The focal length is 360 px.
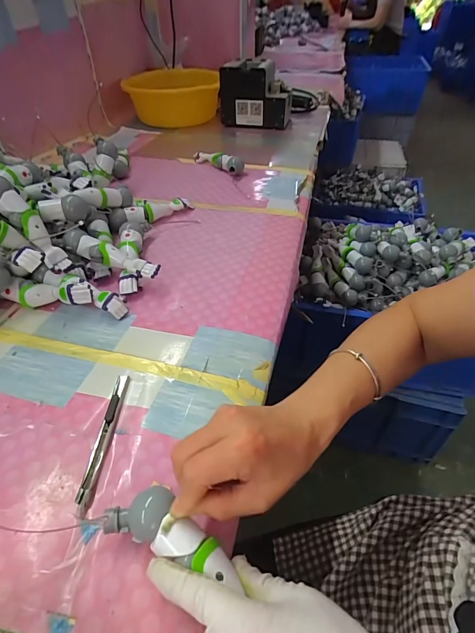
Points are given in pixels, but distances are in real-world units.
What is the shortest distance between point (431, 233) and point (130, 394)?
2.995ft

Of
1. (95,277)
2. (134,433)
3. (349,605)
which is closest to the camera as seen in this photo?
(134,433)

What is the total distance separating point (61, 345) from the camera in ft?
1.368

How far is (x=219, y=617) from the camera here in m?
0.199

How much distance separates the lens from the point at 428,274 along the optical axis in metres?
0.801

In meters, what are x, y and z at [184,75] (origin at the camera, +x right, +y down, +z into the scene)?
(-0.174, -0.790, 1.182)

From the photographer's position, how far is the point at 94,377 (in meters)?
0.383

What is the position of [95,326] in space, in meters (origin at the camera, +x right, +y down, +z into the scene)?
(-0.175, 0.012, 0.443)

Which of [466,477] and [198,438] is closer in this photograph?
[198,438]

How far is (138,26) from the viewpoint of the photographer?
106.2 centimetres

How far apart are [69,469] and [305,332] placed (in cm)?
61.6

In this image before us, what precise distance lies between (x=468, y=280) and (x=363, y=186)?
67.75 inches

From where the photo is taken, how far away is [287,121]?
106.2 centimetres

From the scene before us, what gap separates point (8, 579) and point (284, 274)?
431 mm

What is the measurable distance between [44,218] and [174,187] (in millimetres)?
287

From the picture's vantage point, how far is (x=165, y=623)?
0.777 feet

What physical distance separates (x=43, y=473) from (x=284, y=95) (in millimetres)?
1090

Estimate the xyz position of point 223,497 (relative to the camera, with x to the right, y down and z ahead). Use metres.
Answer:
(-0.010, 0.127, 0.252)

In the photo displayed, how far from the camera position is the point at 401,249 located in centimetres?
80.5

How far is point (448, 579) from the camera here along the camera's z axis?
1.034 ft

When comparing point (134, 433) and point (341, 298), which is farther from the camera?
point (341, 298)

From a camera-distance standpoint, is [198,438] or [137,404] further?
[137,404]

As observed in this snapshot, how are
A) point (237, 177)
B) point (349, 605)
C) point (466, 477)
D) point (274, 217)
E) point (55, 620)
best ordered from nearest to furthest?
point (55, 620) → point (349, 605) → point (274, 217) → point (237, 177) → point (466, 477)
